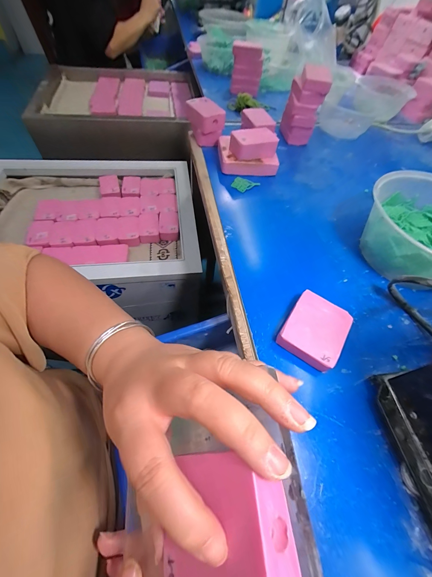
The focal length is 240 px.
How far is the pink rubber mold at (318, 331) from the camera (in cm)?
25.9
